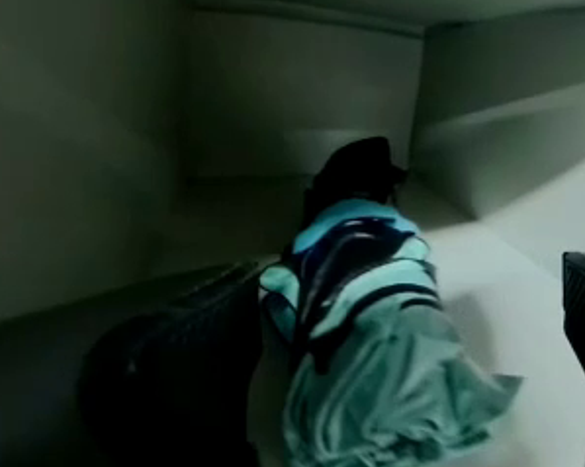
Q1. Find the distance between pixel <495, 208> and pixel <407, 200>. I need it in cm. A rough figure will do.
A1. Just about 11 centimeters.

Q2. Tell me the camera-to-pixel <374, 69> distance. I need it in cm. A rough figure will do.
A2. The camera is 32 centimeters from pixel <374, 69>.

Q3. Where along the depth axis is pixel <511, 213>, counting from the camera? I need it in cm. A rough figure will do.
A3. Its depth is about 22 centimeters.

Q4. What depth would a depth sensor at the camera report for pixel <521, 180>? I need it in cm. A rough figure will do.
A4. The depth is 20 centimeters.

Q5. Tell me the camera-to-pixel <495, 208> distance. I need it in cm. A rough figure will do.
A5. It's 24 centimeters away.

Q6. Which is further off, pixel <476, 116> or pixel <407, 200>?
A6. Farther: pixel <407, 200>

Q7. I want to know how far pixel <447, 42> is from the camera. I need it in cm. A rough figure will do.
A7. It's roughly 25 centimeters from the lens.

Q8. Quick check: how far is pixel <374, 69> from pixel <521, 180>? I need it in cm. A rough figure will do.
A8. Close to 23 centimeters.

